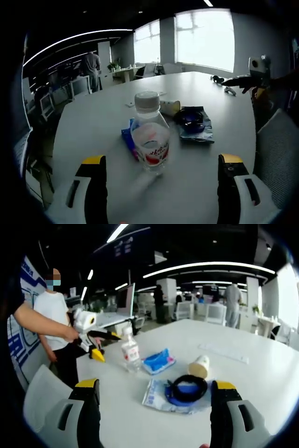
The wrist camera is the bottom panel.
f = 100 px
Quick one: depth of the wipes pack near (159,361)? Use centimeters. 38.7 cm.
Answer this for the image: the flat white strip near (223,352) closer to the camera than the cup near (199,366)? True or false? False.
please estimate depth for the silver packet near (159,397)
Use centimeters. 23.7 cm.
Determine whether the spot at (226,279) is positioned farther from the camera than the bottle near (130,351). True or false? True.
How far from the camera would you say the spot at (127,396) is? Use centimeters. 25.4 cm.
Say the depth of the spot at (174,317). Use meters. 2.976 m.
